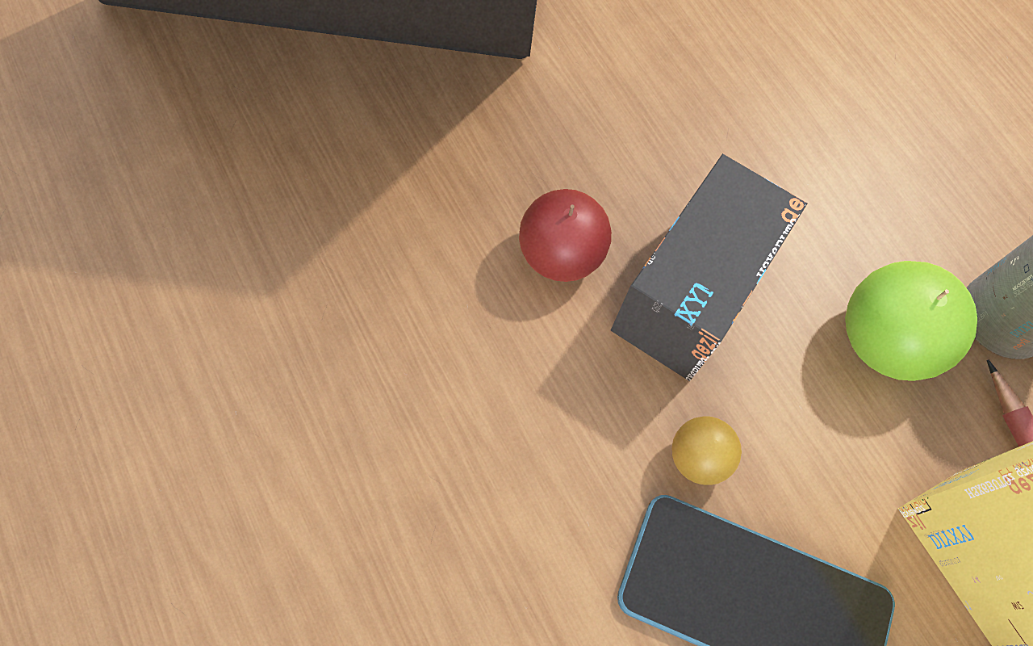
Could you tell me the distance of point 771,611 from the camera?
51.4 centimetres

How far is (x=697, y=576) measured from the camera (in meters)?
0.519

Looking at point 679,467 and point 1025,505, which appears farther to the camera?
point 679,467

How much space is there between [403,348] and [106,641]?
9.64 inches

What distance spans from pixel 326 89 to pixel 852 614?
513 mm

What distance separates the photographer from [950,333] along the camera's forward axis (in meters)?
0.527

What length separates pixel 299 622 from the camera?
50.2cm

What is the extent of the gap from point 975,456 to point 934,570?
0.279 ft

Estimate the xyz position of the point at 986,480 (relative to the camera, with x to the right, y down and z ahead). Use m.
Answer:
(0.255, 0.085, 0.461)

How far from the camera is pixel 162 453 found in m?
0.534

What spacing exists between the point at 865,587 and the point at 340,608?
32.0 cm

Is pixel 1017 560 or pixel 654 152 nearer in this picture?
pixel 1017 560

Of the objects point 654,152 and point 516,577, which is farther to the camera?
point 654,152

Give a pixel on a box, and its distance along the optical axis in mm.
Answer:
[707, 266], 526 mm

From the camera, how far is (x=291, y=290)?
58.2 cm

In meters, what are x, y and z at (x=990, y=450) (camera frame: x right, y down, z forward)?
(0.318, 0.085, 0.572)

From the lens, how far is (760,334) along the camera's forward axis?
0.593 meters

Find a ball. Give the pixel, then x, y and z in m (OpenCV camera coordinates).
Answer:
(706, 450), at (0.115, 0.077, 0.516)

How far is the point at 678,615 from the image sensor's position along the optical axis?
51.0cm
